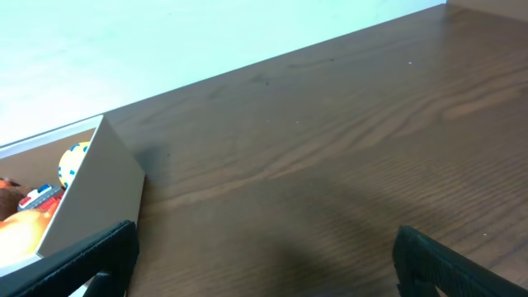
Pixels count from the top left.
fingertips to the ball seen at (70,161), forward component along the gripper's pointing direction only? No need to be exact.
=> 18 cm.
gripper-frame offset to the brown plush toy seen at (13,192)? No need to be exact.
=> 29 cm left, 10 cm down and 18 cm forward.
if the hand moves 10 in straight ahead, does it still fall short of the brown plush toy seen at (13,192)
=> No.
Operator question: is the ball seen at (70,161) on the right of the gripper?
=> No.
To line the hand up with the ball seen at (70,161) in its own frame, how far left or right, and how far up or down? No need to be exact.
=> 21 cm left and 6 cm down.
